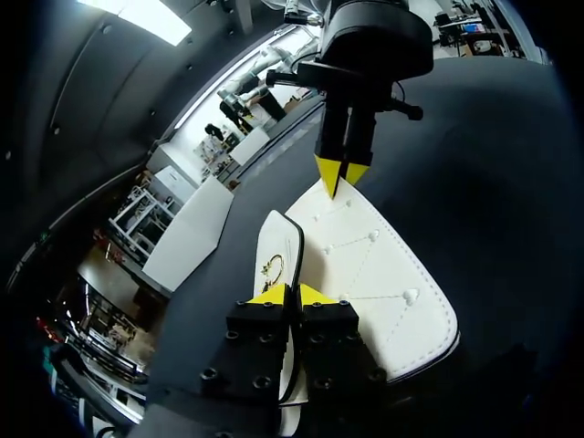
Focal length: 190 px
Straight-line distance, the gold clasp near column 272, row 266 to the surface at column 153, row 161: 602 centimetres.
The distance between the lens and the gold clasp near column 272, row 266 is 16 centimetres.
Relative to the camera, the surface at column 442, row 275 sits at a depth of 11 centimetres.
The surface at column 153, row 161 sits 437 centimetres from the camera.
